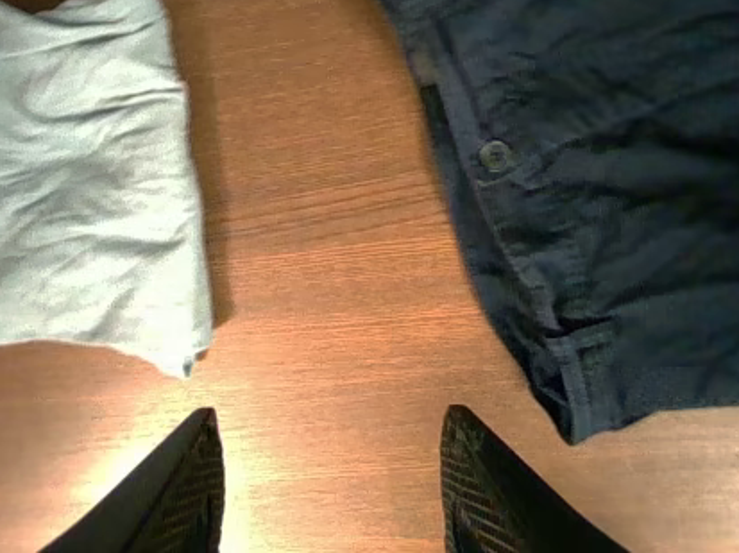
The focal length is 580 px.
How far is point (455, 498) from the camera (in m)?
0.085
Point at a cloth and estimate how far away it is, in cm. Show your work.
Position in the image: (45, 192)
Edges: (40, 13), (53, 338)
Size in the image = √((53 − 40)² + (338 − 13)²) = 325 px
Physical size ≈ 21.4 cm
Depth = focal length × physical size ÷ size in the image = 580 × 21.4 ÷ 325 = 38.2 cm
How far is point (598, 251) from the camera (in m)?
0.343
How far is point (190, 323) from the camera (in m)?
0.380
